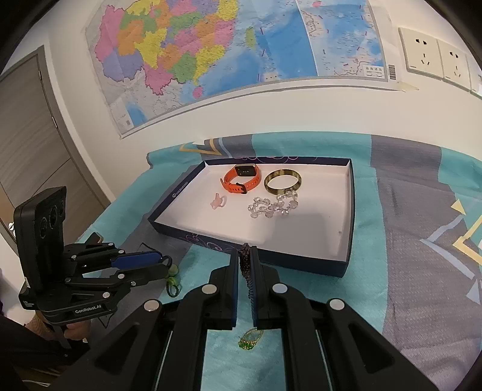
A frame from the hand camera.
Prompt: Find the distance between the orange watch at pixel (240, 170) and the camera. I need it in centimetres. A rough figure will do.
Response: Depth: 34 centimetres.

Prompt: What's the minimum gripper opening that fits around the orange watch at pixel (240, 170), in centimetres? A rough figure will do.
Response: The orange watch at pixel (240, 170): about 7 centimetres.

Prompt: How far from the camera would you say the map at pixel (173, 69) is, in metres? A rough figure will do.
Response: Close to 0.35 metres.

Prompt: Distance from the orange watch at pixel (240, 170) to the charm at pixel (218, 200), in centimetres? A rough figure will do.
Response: I get 8 centimetres.

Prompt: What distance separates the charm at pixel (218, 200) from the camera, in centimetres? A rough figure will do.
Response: Roughly 31 centimetres.

